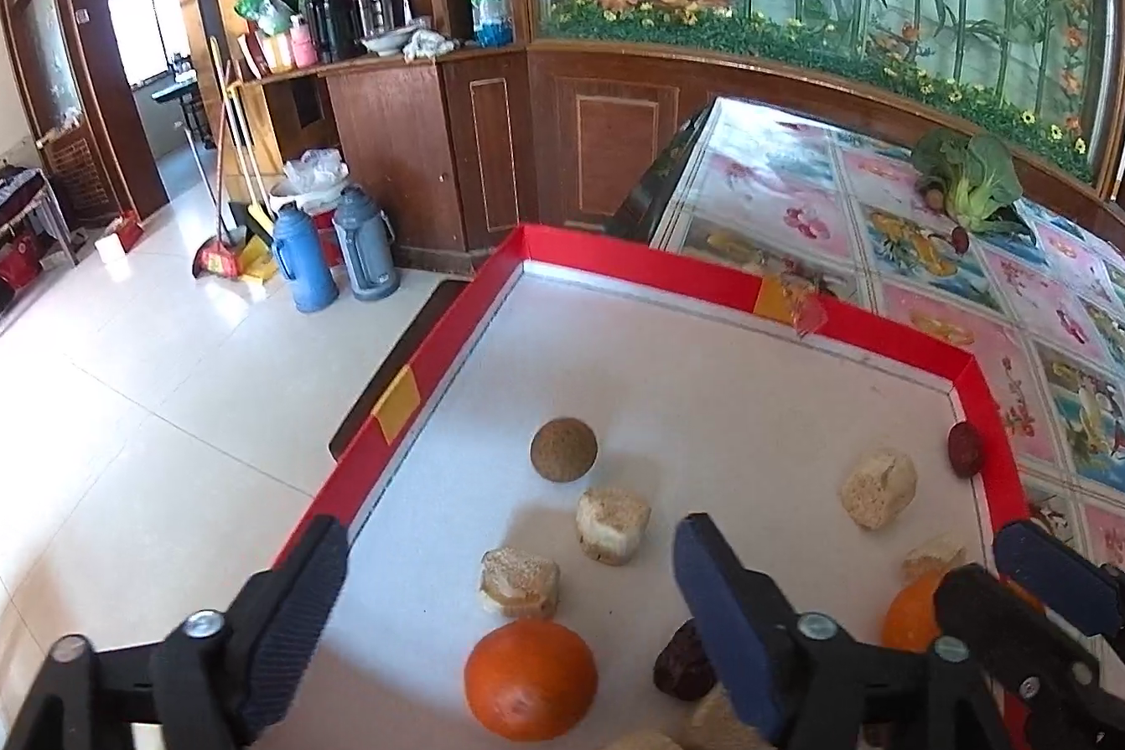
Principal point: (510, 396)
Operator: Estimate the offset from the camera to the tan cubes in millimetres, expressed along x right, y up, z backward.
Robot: (31, -41, -149)
